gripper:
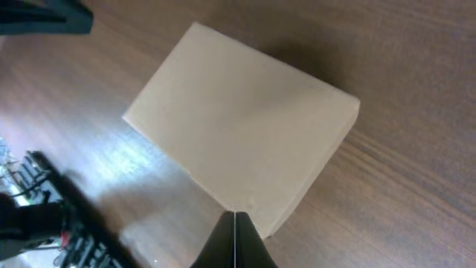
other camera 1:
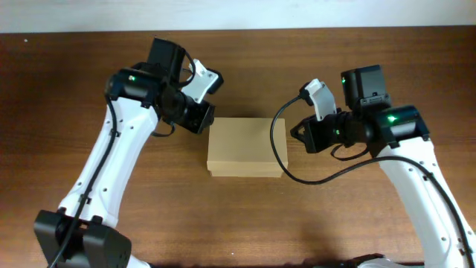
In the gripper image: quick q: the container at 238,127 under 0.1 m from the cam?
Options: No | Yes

No

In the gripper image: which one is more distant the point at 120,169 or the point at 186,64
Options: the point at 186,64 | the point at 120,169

the point at 120,169

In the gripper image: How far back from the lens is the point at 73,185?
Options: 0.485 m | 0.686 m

0.485 m

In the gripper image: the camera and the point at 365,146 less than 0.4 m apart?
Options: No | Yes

Yes

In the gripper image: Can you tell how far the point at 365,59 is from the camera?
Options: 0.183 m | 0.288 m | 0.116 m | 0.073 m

0.288 m

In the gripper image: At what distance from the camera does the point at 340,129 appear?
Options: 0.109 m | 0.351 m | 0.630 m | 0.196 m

0.196 m

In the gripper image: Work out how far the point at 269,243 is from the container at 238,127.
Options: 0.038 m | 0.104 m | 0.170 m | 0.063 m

0.170 m

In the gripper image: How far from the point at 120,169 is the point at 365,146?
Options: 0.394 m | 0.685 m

0.394 m

